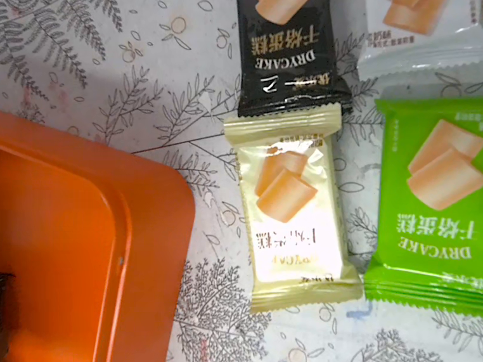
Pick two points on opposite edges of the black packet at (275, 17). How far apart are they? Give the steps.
True span: about 4.1 cm
Edge pixels: (238, 20), (330, 15)
Apparent span = sqrt((330 - 238)^2 + (20 - 15)^2) = 92 px
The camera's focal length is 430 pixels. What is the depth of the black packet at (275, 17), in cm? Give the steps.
Distance = focal length * true span / apparent span = 430 * 4.1 / 92 = 19.2 cm
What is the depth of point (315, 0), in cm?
18.1
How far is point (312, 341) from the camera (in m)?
0.205
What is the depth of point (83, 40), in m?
0.242
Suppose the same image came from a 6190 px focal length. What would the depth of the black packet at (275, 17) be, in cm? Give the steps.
Distance = focal length * true span / apparent span = 6190 * 4.1 / 92 = 275.9 cm
